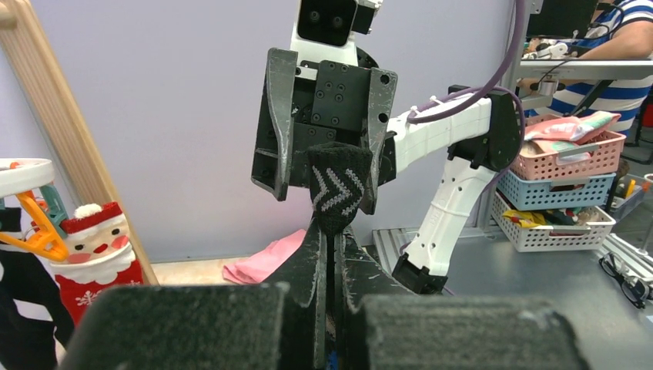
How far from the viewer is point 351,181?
12.4 centimetres

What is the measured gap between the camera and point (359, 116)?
0.259m

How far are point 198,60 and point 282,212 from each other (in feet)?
1.349

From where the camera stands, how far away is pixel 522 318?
3.2cm

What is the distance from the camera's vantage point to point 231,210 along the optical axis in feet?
2.855

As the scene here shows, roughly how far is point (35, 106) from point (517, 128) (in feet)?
2.069

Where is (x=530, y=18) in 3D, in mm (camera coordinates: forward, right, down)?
(777, 470, -394)

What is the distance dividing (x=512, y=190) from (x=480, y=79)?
0.274 m

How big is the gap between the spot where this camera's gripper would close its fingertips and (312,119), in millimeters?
131

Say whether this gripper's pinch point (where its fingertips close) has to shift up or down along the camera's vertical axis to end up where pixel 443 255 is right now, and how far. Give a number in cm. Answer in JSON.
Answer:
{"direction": "down", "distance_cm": 9.7}

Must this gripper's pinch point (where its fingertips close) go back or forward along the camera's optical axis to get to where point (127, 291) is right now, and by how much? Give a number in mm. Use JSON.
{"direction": "back", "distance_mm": 115}

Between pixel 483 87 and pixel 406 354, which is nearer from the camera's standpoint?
pixel 406 354

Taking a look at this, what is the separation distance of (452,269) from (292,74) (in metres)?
0.671

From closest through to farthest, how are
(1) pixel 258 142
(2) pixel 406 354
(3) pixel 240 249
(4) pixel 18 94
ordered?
1. (2) pixel 406 354
2. (1) pixel 258 142
3. (4) pixel 18 94
4. (3) pixel 240 249

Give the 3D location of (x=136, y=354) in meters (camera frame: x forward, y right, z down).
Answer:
(0.030, -0.018, 0.016)

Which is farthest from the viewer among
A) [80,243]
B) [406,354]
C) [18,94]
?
[18,94]

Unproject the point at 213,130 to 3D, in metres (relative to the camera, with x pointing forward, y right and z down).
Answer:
(0.779, -0.277, -0.127)

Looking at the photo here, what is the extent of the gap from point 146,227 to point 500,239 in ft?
3.035

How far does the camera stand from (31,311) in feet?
1.479

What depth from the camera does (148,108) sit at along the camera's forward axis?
748 millimetres

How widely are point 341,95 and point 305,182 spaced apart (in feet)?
0.242

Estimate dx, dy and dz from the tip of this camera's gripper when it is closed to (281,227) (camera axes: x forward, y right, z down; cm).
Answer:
(75.2, -13.6, 9.4)

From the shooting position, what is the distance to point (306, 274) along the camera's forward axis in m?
0.086

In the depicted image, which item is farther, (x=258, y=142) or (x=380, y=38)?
(x=380, y=38)

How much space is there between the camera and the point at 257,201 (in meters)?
0.864

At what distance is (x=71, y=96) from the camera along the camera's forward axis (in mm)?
400

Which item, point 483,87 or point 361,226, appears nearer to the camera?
point 483,87
